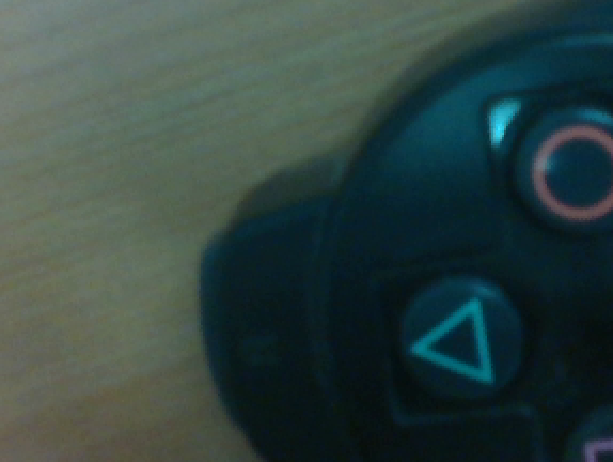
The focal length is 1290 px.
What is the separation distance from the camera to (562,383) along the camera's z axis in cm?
11.5

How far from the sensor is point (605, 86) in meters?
0.108

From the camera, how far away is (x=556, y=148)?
108mm

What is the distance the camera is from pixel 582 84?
0.109 meters
